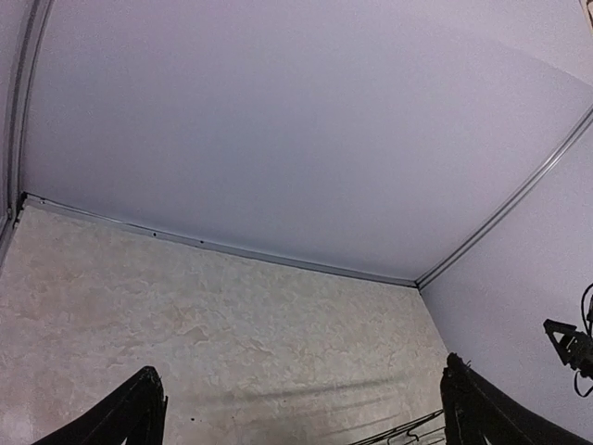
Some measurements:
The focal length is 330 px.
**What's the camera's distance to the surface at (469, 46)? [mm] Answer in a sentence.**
The distance from the camera to the surface at (469, 46) comes out to 475 mm.

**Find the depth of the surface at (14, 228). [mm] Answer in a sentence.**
From the viewpoint of this photo, the surface at (14, 228) is 402 mm away.

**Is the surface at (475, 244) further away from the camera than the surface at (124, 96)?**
Yep.

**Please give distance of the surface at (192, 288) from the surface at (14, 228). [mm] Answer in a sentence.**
Going straight from the surface at (192, 288) to the surface at (14, 228) covers 340 mm.

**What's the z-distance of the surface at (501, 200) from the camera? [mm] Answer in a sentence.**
Measured from the camera, the surface at (501, 200) is 888 mm away.

